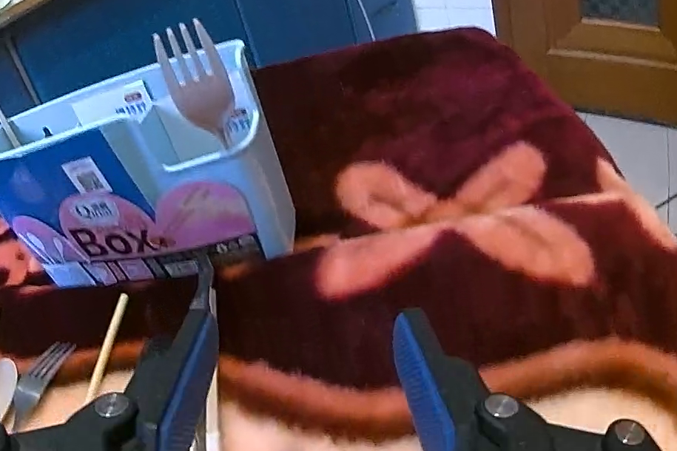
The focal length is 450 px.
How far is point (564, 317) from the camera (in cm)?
16.7
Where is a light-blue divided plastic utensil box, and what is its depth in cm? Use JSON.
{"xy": [115, 189], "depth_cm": 22.0}
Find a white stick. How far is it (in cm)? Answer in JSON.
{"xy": [12, 136], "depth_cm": 27.4}
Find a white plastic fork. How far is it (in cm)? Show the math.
Pixel: (205, 99)
Opposite edges: (171, 97), (228, 76)
Span in the image = sqrt((228 - 171)^2 + (97 - 76)^2) = 61 px
Physical span: about 3.1 cm
Distance = focal length * physical span / span in the image = 450 * 3.1 / 61 = 22.9 cm
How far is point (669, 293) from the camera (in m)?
0.15
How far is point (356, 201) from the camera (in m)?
0.30
